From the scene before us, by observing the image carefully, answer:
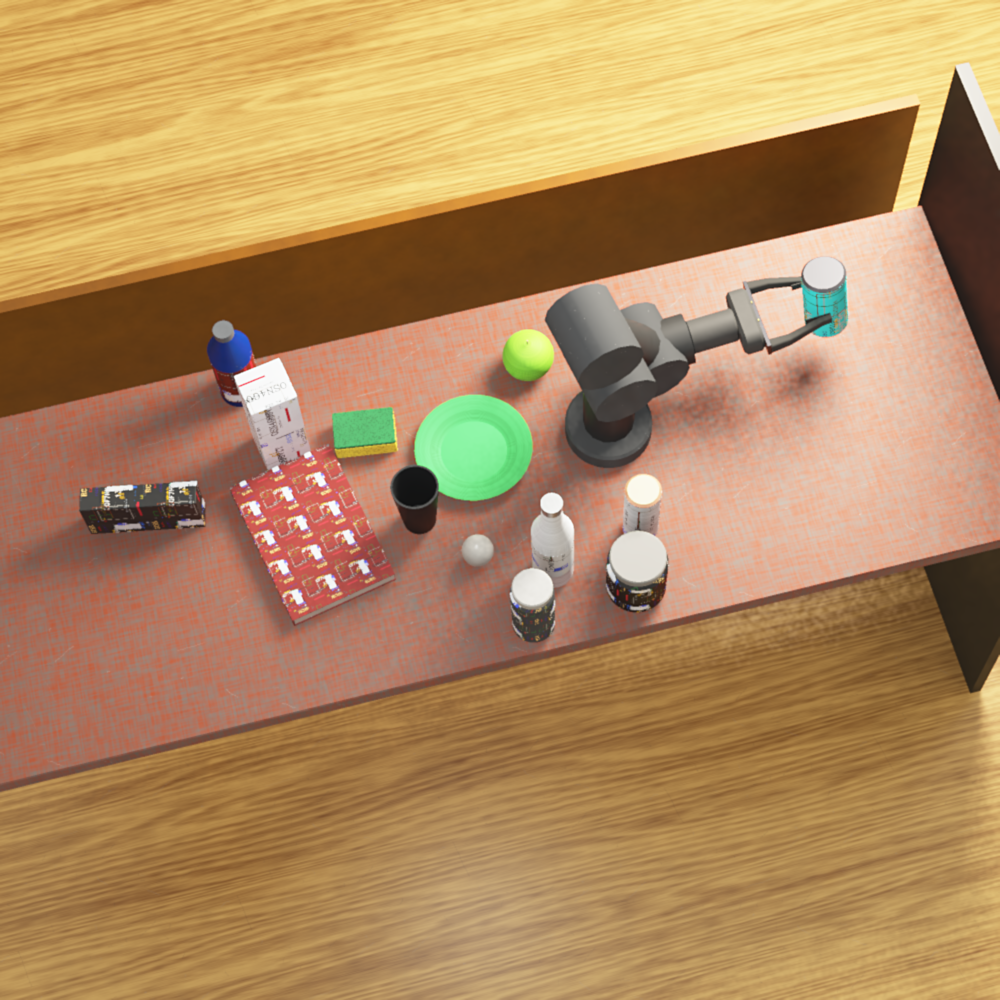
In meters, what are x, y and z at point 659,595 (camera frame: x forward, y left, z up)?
(2.967, -0.231, -0.138)

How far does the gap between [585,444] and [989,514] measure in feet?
1.994

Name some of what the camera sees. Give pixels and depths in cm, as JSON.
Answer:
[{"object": "plate", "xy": [474, 446], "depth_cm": 311.5}, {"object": "can", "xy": [642, 504], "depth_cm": 292.3}]

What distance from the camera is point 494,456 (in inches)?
122.32

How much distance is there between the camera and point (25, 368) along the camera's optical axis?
3.273 metres

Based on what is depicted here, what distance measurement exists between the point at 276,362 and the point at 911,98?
43.06 inches

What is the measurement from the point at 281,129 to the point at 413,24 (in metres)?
0.373

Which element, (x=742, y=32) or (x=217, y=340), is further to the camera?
(x=742, y=32)

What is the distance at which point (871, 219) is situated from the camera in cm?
326.8

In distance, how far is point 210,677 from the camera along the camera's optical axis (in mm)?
2975

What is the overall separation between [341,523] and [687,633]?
0.909 meters

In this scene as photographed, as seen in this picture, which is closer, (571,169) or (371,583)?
(371,583)

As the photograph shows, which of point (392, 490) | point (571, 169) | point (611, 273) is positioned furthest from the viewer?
point (571, 169)

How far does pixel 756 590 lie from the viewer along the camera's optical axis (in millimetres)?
3005

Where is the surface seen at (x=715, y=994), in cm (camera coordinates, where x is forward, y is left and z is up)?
(344.5, -36.2, -83.0)

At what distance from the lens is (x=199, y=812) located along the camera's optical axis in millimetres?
3608

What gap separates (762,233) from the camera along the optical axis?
3.460 meters

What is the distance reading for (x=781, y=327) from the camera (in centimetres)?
319.0
